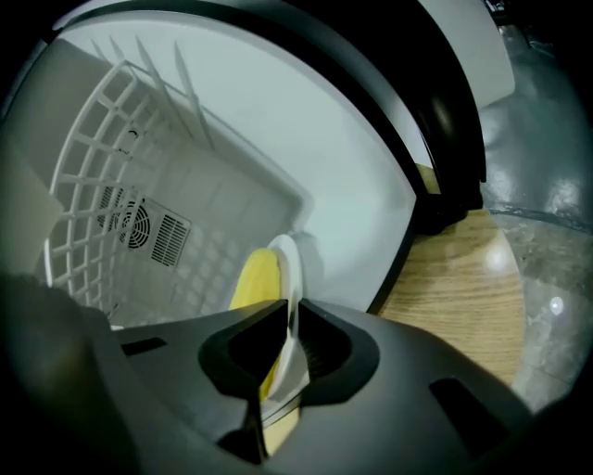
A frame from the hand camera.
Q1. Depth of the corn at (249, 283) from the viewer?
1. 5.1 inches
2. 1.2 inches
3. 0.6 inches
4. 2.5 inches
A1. 1

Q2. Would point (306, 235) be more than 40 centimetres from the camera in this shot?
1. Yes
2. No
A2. 2

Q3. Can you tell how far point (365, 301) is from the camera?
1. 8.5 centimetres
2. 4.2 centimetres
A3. 1

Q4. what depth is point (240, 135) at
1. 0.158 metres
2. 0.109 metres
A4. 2

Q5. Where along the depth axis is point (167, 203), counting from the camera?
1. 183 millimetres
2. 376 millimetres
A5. 1

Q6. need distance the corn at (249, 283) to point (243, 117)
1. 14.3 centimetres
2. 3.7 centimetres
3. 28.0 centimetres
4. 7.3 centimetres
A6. 1

